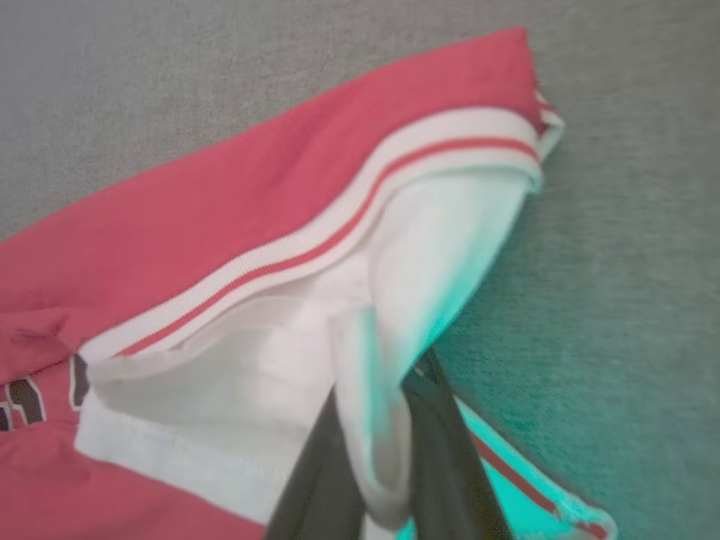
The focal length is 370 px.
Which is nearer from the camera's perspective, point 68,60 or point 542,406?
point 542,406

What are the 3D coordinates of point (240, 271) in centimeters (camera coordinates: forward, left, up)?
(12.4, 3.9, -0.1)

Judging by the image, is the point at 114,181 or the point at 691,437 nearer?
the point at 691,437

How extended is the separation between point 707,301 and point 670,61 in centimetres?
7.3

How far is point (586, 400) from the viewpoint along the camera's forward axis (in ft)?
0.32

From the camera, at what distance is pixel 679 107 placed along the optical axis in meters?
0.10

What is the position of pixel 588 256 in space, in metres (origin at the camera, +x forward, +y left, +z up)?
(0.104, -0.067, 0.004)

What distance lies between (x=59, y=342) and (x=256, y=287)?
9.8cm

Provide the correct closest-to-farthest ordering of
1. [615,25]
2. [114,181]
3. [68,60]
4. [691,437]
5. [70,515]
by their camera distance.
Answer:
[691,437]
[615,25]
[70,515]
[114,181]
[68,60]

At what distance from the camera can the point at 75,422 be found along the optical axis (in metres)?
0.15

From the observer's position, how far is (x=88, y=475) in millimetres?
140

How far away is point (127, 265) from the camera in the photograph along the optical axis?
147mm

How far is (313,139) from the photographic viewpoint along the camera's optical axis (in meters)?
0.13

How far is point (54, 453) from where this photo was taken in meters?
0.14

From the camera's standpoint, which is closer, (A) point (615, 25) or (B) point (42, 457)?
(A) point (615, 25)

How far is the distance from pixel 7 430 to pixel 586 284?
242mm

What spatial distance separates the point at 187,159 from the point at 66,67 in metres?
0.12

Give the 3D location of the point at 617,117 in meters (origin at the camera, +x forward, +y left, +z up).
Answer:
(0.109, -0.078, 0.046)

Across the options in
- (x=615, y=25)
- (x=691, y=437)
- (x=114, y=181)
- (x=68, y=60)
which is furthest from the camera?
(x=68, y=60)

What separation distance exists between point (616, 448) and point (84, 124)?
25.6 centimetres

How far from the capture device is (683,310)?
0.09m

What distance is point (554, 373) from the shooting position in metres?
0.10

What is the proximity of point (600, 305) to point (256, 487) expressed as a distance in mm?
115
